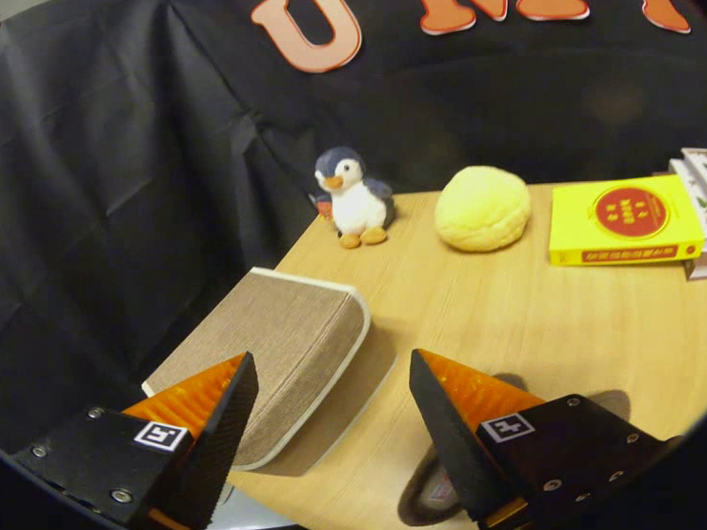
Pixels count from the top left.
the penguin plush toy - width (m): 0.12
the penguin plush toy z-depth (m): 0.64
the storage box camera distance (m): 0.31
